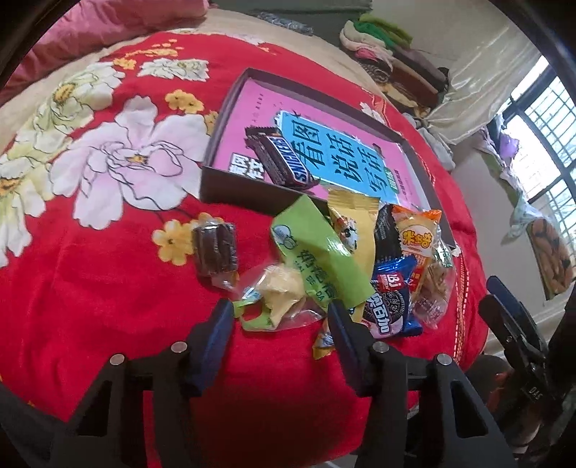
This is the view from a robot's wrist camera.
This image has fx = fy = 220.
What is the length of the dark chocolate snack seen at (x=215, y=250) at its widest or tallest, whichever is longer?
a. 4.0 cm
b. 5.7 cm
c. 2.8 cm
a. 4.0 cm
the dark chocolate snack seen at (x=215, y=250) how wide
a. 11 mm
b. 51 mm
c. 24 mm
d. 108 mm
c. 24 mm
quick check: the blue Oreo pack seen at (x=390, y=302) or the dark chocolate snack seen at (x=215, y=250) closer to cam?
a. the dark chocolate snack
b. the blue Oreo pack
a. the dark chocolate snack
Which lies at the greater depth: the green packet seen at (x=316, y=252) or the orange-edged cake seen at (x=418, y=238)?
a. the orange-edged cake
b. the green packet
a. the orange-edged cake
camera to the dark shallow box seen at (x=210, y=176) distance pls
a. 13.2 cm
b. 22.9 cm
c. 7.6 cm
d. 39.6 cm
a. 13.2 cm
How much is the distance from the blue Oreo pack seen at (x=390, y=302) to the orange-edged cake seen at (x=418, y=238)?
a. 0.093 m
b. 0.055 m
b. 0.055 m
